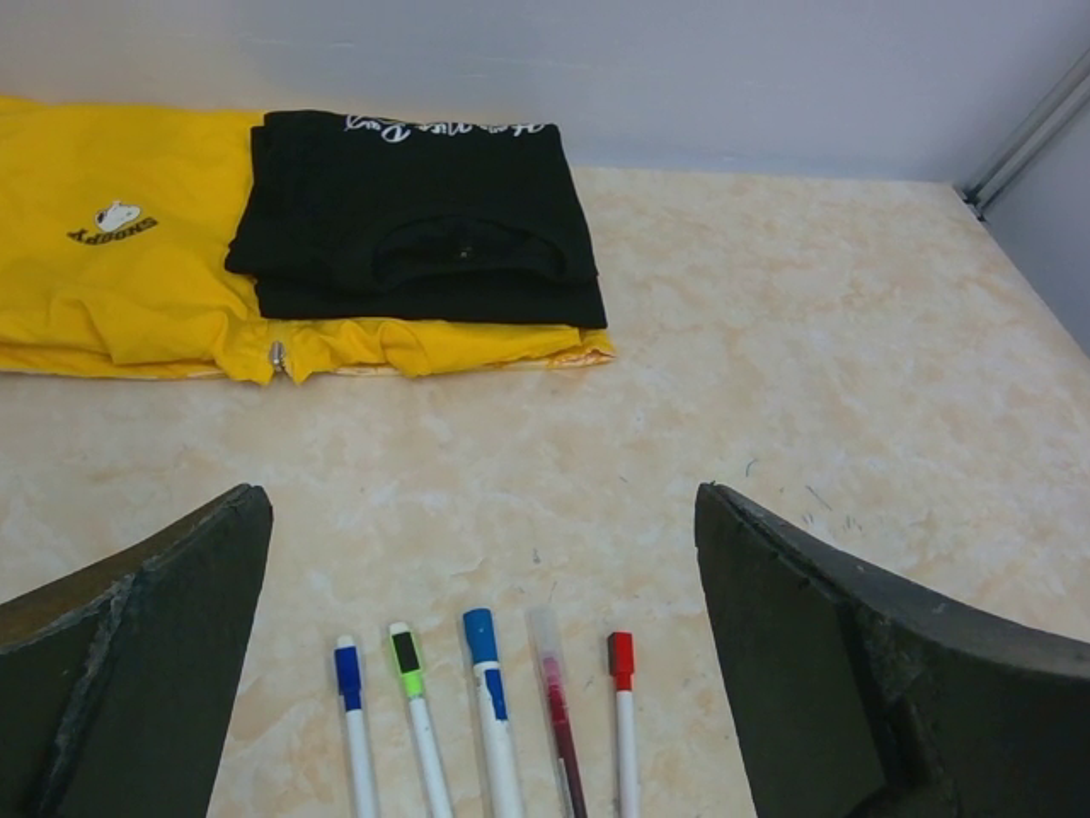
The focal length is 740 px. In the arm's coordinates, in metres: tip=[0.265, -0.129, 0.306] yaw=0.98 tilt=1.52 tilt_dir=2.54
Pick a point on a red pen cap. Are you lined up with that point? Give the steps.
Red pen cap: pixel (622, 648)
Spot straight below the gripper: (376, 783)
Offset right in the picture ≈ 0.137 m
Offset up in the picture ≈ 0.075 m
Picture right, in the arm's axes = (cos(yaw), sin(yaw)) = (cos(0.98), sin(0.98)) = (0.557, 0.830)
Picture up, in the arm's axes = (-sin(yaw), cos(yaw)) = (-0.830, 0.557)
Move = offset right * picture right + offset up * picture up = 0.137 * (0.557, 0.830) + 0.075 * (-0.830, 0.557) = (0.014, 0.155) m
New position = tip + move = (0.265, -0.129) + (0.014, 0.155) = (0.279, 0.026) m
Length of the move = sqrt(0.014^2 + 0.155^2) = 0.156 m
Lined up (within 0.02 m)? 0.156 >= 0.02, so no
